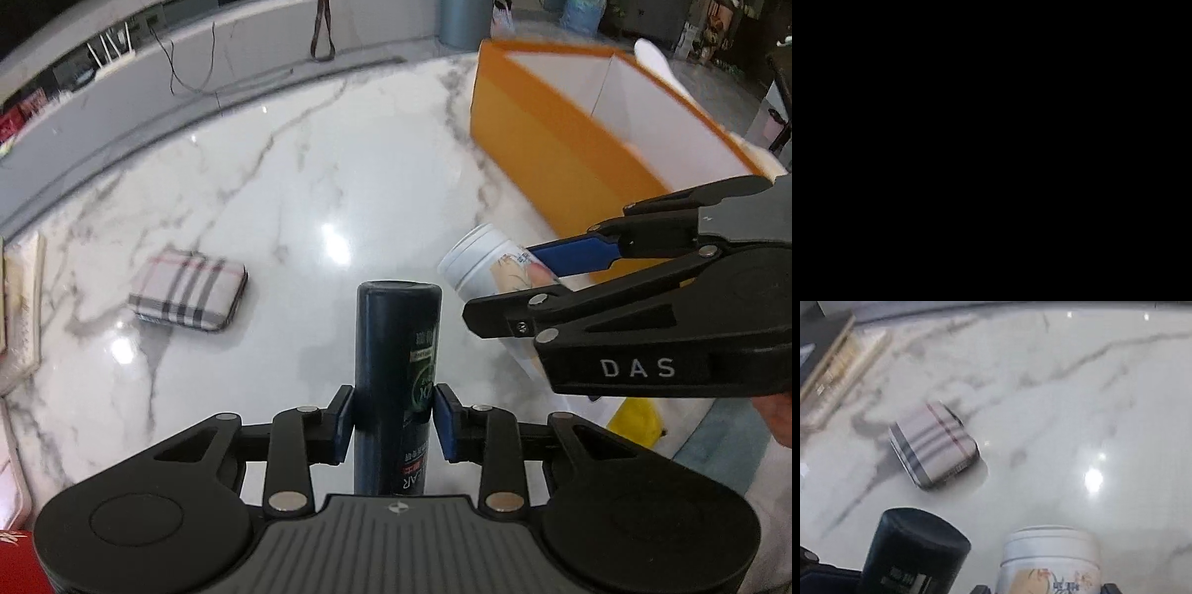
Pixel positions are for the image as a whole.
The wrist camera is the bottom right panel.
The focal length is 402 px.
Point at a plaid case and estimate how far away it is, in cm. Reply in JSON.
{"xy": [934, 444], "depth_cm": 33.3}
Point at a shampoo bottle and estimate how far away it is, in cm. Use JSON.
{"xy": [909, 564], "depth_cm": 15.5}
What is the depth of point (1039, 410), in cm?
36.7
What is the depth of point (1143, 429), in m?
0.326
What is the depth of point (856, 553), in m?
0.303
